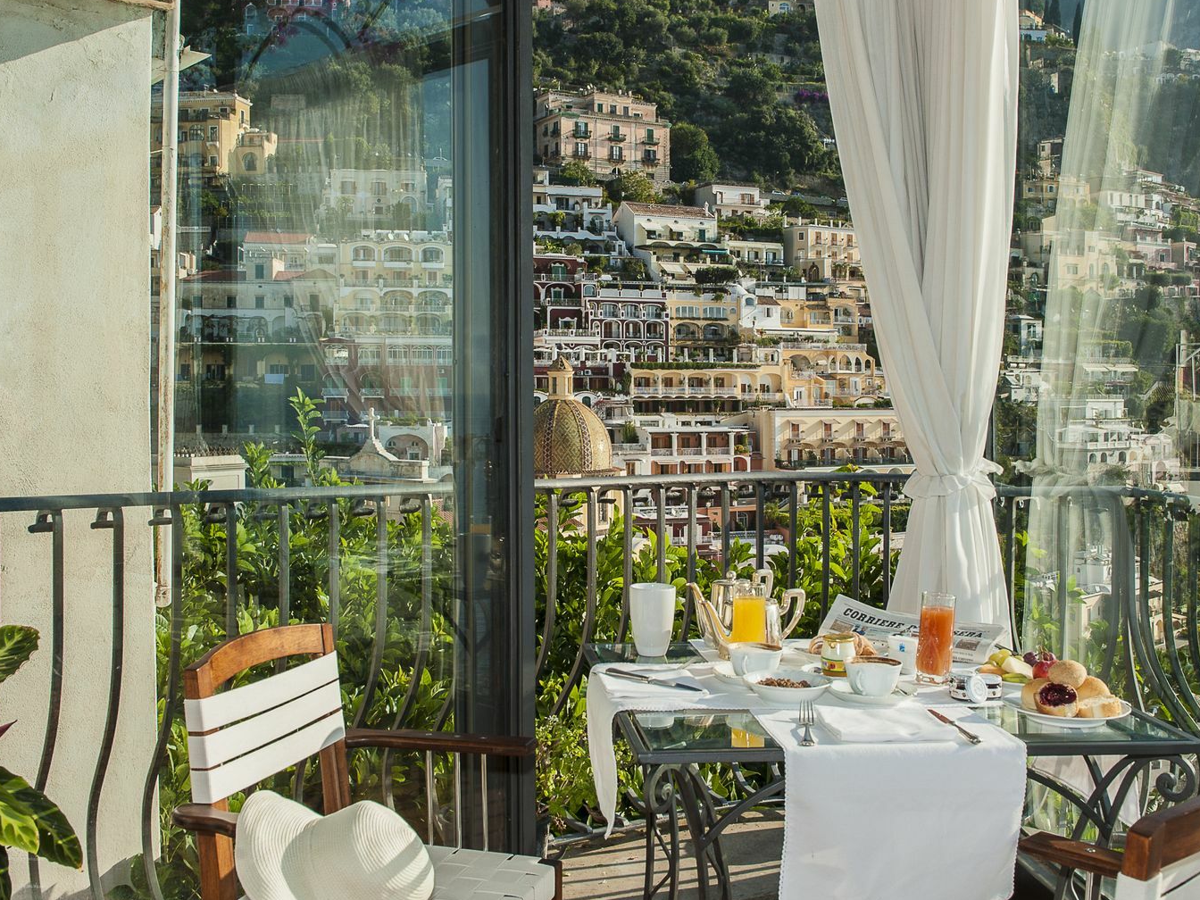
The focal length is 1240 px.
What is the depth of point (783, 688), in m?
2.189
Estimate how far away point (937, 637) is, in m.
2.264
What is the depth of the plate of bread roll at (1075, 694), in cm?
207.0
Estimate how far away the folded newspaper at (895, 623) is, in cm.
254.5
